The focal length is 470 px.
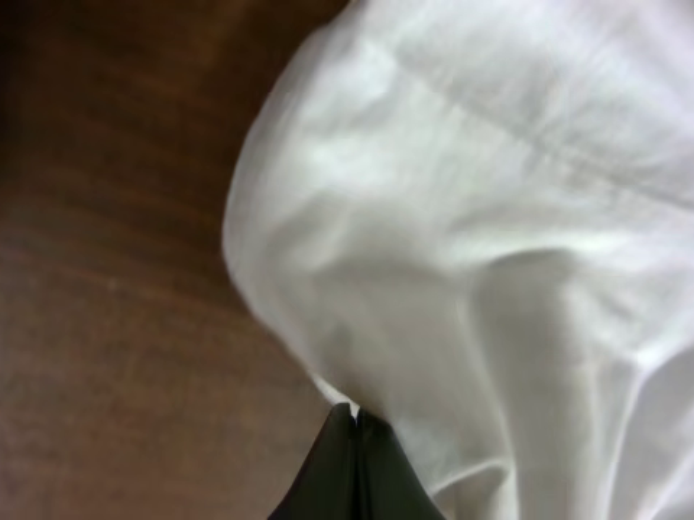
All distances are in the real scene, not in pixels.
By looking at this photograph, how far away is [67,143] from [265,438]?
3.18 inches

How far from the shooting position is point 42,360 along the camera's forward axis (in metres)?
0.104

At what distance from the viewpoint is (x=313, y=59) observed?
0.096 metres

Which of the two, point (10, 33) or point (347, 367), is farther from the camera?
point (347, 367)

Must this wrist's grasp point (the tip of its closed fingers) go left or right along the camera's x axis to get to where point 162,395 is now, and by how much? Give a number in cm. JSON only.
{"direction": "left", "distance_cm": 4.6}

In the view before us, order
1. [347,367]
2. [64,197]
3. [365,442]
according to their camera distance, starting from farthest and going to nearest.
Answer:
[347,367], [64,197], [365,442]

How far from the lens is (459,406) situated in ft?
0.425

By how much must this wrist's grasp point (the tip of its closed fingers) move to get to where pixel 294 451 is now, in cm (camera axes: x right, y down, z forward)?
(-1.6, 1.6, 2.7)

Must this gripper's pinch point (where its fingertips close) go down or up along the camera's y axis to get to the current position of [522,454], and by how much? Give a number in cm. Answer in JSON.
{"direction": "down", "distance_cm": 2.5}

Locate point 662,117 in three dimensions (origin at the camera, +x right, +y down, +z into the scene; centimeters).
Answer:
(7.9, -3.6, 11.4)

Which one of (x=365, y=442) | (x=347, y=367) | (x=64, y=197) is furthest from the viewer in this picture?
(x=347, y=367)

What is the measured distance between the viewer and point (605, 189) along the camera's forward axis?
117 millimetres

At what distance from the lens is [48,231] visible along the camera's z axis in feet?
0.318

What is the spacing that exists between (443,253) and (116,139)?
76 millimetres

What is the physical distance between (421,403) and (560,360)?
0.042 metres

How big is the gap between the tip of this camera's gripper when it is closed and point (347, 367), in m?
0.024

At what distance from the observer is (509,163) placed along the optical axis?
110 mm

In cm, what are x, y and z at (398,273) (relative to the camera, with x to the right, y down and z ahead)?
(1.2, 0.3, 11.4)

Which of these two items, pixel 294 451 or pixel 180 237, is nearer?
pixel 180 237

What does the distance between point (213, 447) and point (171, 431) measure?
0.44 inches

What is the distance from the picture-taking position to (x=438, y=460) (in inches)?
5.20

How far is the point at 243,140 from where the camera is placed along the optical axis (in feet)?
0.326

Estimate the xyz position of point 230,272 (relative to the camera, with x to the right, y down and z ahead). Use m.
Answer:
(-0.026, 0.003, 0.106)

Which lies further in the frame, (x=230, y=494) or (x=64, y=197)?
(x=230, y=494)

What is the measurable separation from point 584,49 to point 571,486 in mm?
127

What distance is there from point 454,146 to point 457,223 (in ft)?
0.060

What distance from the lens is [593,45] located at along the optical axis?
0.344 ft
